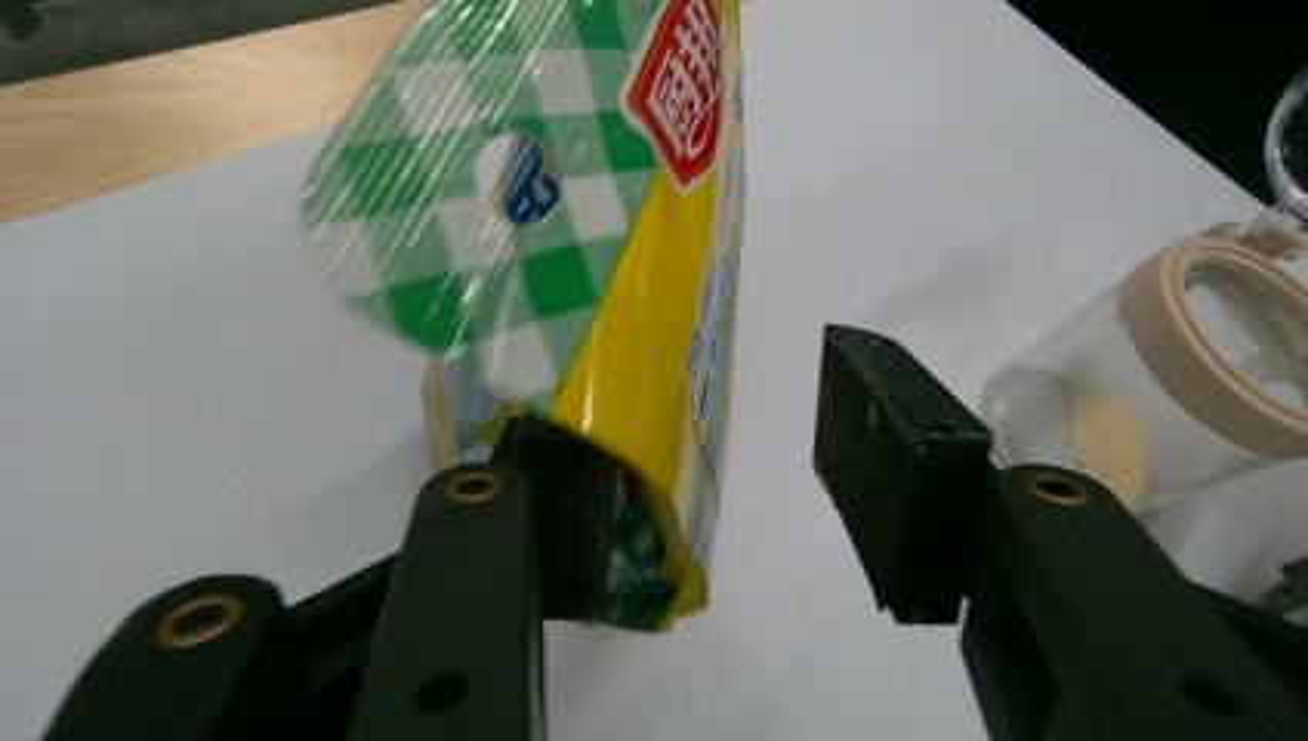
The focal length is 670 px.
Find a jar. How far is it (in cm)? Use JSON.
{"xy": [1152, 399], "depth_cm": 22.3}
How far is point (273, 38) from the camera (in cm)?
31.5
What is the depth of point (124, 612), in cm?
18.0
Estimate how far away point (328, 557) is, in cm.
20.0
